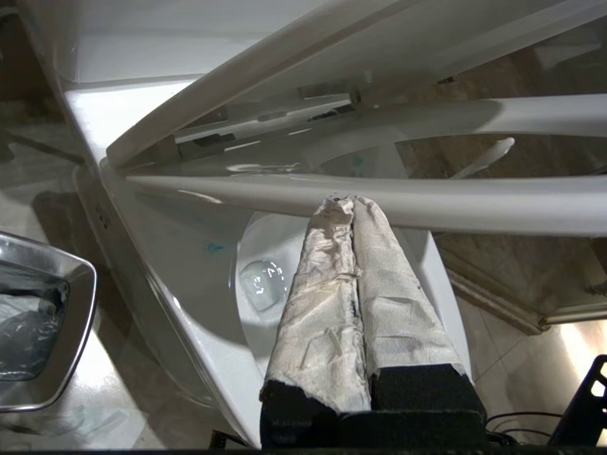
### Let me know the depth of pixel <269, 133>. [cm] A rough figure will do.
Looks like 50 centimeters.

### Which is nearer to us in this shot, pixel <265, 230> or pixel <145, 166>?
Pixel <145, 166> is closer.

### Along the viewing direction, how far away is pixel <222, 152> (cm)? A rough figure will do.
It's about 47 centimeters away.

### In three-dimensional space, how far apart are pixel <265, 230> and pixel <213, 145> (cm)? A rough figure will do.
My estimate is 19 centimeters.

